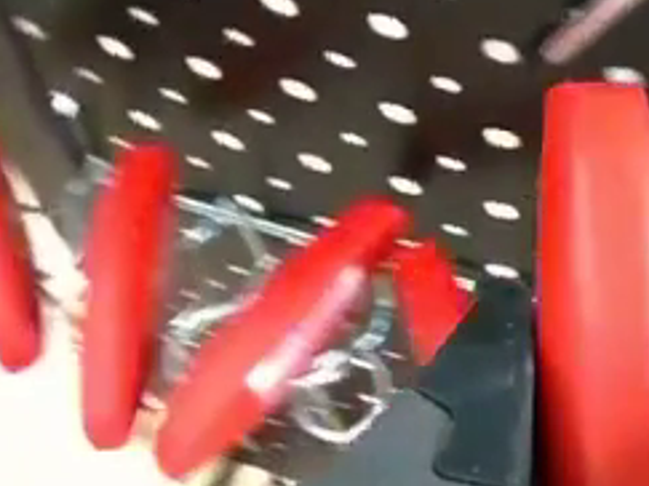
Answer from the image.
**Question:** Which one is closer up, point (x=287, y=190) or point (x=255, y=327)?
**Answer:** point (x=255, y=327)

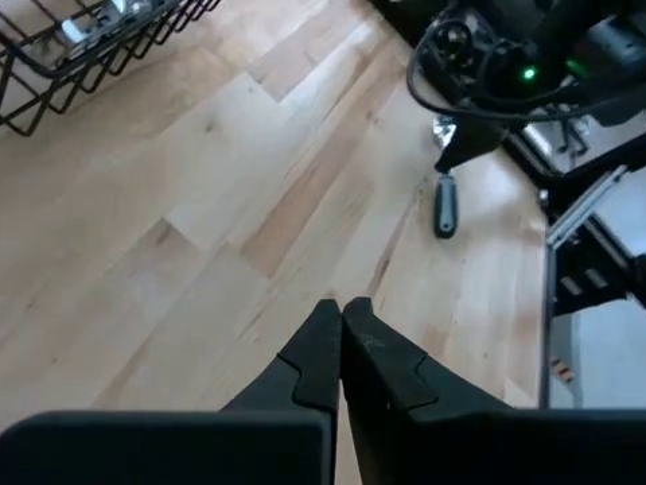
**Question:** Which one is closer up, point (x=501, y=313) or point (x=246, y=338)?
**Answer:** point (x=246, y=338)

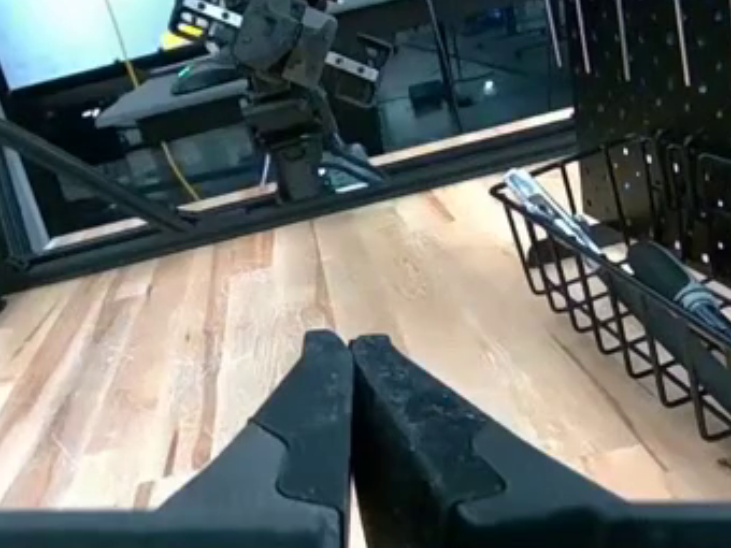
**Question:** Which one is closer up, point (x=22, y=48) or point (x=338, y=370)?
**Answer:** point (x=338, y=370)

